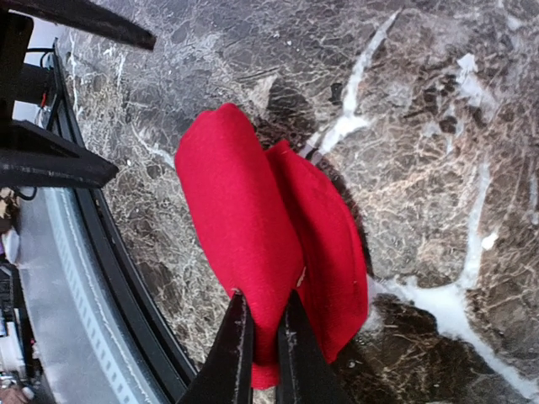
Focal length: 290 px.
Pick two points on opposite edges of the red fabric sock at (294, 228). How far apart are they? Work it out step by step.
Actual size: about 4.7 cm
Edge pixels: (208, 260), (347, 209)
Apparent size = sqrt((347 - 208)^2 + (260 - 209)^2) = 148 px
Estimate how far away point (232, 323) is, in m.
0.061
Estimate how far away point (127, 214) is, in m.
0.172
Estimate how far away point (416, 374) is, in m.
0.072
